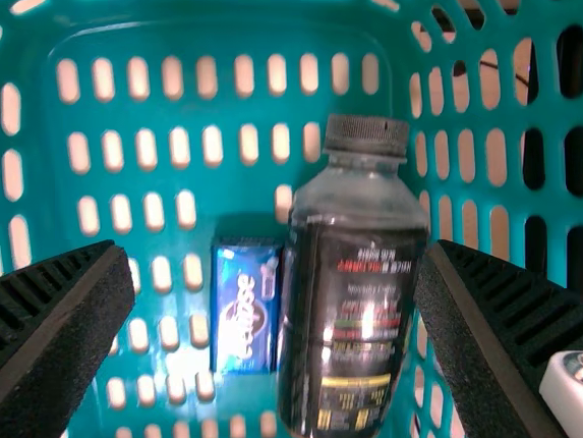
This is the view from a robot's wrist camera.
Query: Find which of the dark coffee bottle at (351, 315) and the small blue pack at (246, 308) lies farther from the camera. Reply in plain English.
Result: Comparing the small blue pack at (246, 308) and the dark coffee bottle at (351, 315), the more distant object is the small blue pack.
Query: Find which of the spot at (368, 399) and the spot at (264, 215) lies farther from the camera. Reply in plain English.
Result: Comparing the spot at (264, 215) and the spot at (368, 399), the more distant object is the spot at (264, 215).
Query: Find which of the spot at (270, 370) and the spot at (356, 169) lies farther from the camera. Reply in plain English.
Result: Comparing the spot at (356, 169) and the spot at (270, 370), the more distant object is the spot at (270, 370).
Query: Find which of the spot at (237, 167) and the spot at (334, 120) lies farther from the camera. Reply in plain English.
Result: Comparing the spot at (334, 120) and the spot at (237, 167), the more distant object is the spot at (237, 167).
